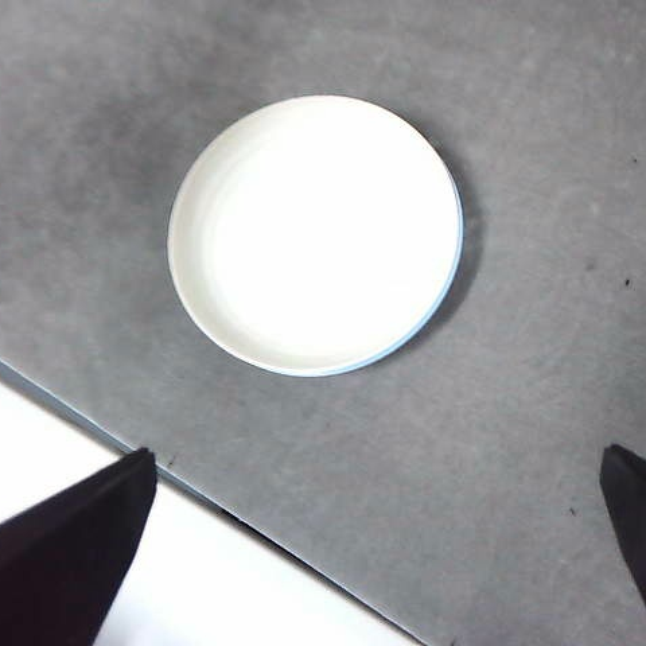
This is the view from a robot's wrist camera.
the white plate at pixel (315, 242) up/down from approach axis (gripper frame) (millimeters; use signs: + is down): 35
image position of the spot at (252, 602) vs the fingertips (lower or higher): lower
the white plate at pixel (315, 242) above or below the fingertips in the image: above
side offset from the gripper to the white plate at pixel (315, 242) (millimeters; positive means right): -46
